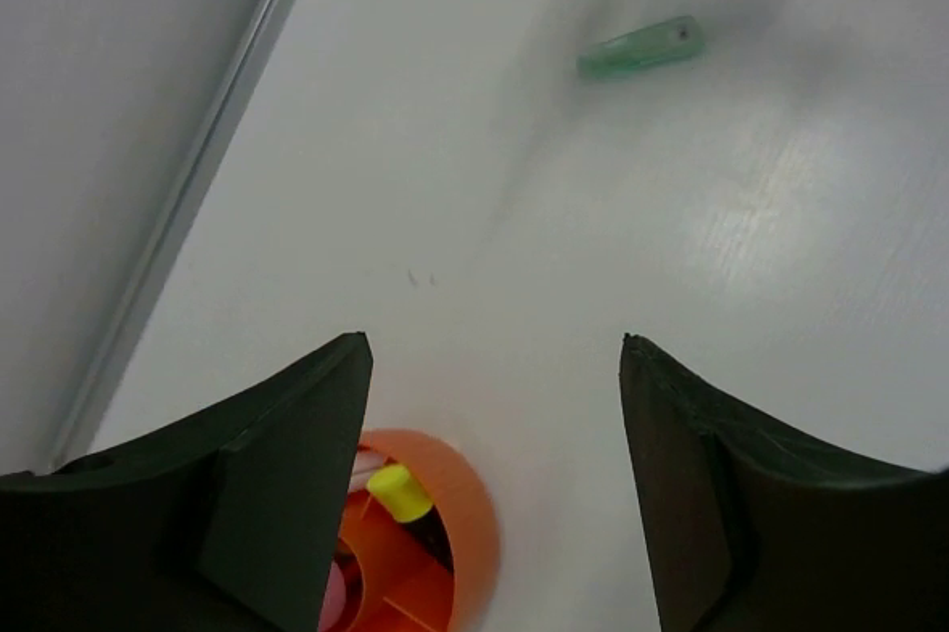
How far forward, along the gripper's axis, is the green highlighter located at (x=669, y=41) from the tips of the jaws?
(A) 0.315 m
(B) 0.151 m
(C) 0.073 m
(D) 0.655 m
A
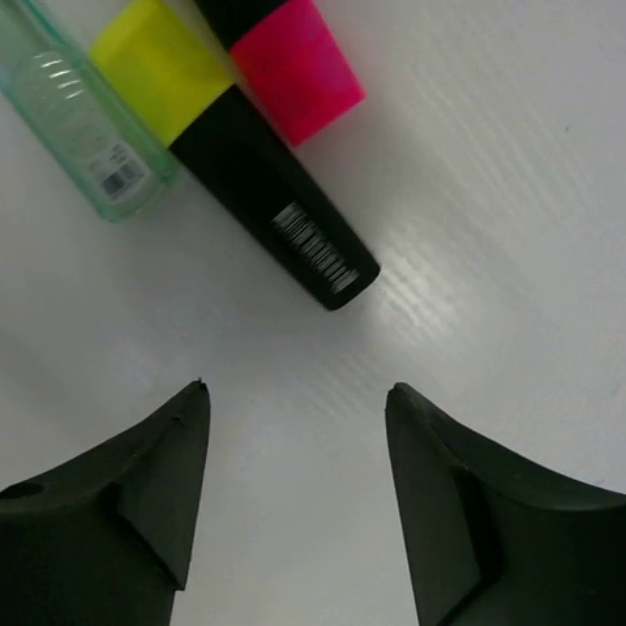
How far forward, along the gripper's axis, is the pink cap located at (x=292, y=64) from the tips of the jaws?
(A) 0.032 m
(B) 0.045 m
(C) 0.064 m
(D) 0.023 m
C
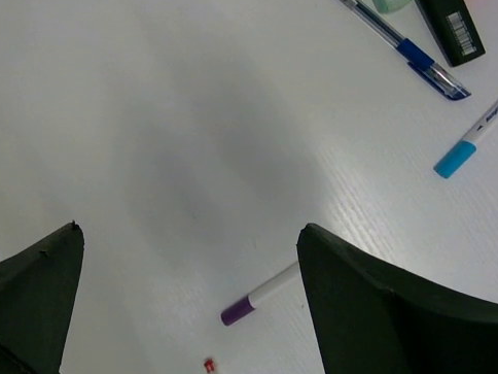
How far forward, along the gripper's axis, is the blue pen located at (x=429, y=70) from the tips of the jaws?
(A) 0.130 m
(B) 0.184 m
B
